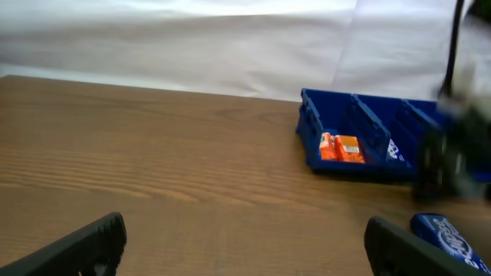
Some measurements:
Input: Would you say the tray at column 311, row 142 is less than 50 centimetres from the gripper's fingertips? Yes or no?
Output: yes
Input: left or right of the jaws: the bar at column 445, row 233
Tell me briefly.
Output: right
Input: How far forward, along the gripper's axis, is the bar at column 445, row 233 from the tips of the jaws? Tell me briefly.
Output: Around 14.3 centimetres to go.
Input: The bar at column 445, row 233 - up or down from the gripper's centerline in the wrist image? Tell me briefly.
Output: Down, in its own frame.
